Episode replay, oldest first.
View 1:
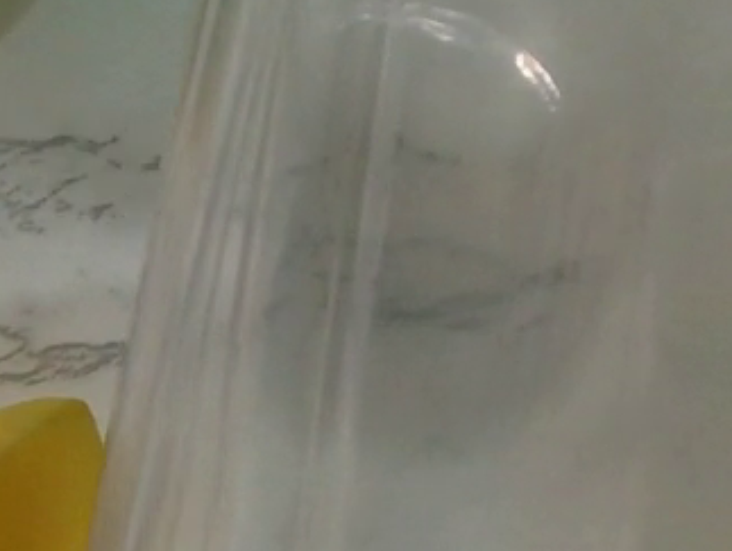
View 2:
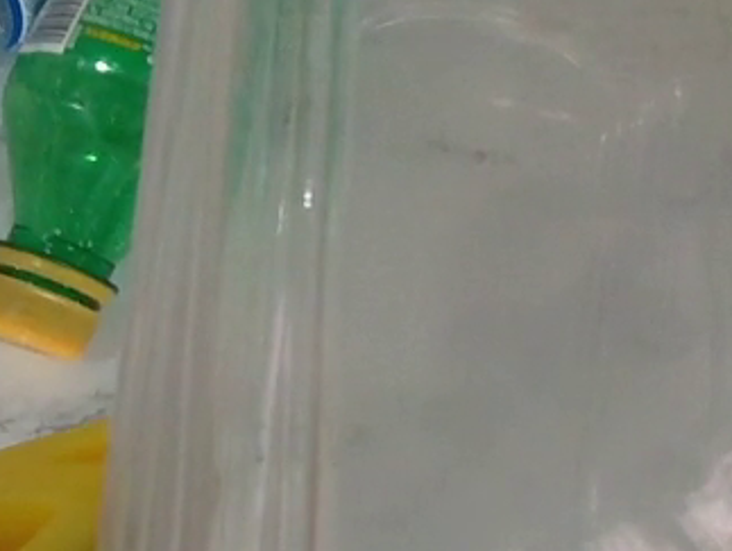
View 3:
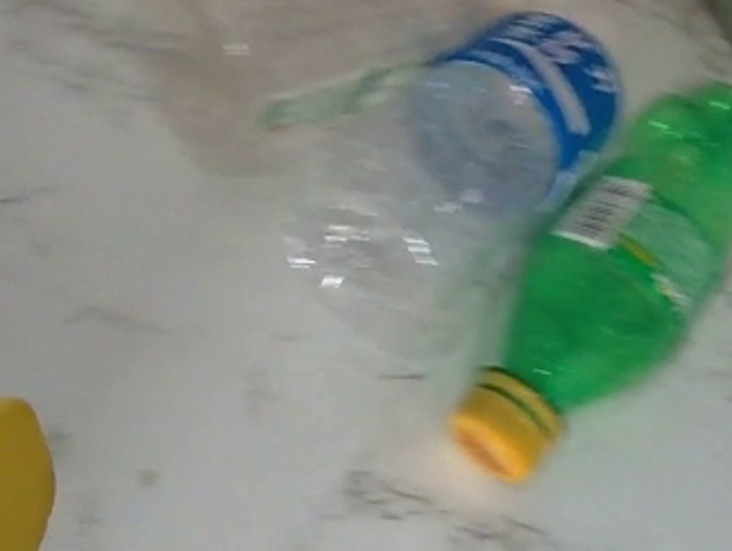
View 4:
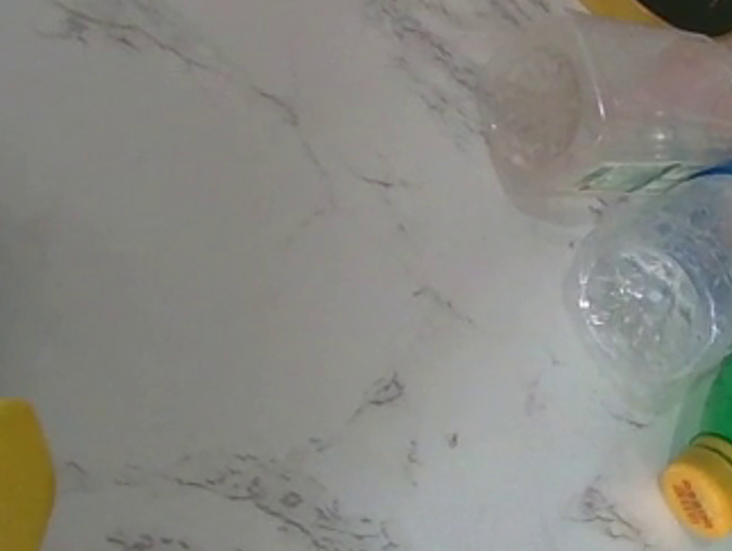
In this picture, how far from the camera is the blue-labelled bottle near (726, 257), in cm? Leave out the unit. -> 29.1
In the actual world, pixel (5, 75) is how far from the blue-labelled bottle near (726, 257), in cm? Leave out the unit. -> 22.8
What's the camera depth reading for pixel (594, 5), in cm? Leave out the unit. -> 40.0
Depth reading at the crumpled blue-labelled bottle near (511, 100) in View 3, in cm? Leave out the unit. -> 27.2
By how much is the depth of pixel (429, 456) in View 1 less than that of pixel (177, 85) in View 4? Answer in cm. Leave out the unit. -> 15.6
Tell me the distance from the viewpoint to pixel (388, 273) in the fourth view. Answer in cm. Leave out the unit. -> 28.9
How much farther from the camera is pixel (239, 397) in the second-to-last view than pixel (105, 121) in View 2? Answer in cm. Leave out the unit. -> 4.2
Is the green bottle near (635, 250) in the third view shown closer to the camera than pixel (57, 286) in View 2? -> no
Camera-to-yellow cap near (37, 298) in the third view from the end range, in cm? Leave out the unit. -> 21.9
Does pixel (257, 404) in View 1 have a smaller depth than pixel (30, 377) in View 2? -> yes
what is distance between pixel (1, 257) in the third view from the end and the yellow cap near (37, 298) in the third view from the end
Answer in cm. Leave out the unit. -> 1.3
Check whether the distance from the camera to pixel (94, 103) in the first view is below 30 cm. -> yes
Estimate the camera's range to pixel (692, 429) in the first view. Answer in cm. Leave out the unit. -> 12.3
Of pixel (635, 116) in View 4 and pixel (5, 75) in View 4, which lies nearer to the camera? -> pixel (5, 75) in View 4
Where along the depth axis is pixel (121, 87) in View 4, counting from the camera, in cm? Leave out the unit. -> 26.2
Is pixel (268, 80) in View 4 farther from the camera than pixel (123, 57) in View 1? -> yes
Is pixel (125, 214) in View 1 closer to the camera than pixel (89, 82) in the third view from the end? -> yes
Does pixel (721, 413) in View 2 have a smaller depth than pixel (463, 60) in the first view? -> yes
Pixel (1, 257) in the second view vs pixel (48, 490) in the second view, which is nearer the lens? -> pixel (48, 490) in the second view
